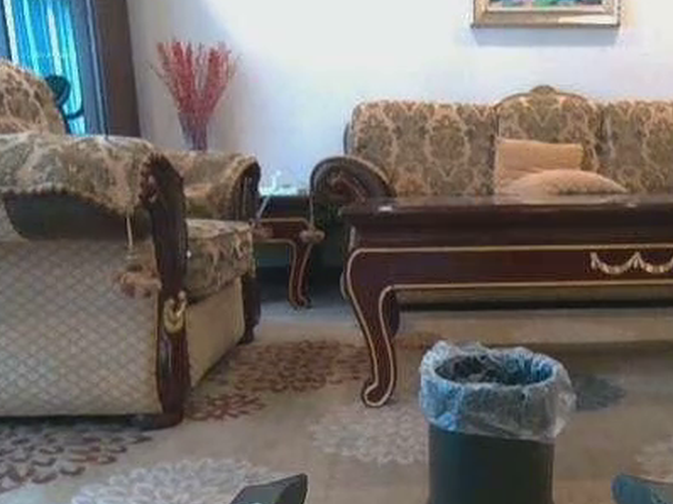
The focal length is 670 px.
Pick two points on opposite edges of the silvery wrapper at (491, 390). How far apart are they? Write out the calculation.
Real size ≈ 27.3 cm
Endpoints: (421, 383), (575, 399)
Apparent size = √((575 − 421)² + (399 − 383)²) = 155 px
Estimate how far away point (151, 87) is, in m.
3.556
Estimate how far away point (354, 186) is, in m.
2.809
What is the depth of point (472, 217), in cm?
161.6
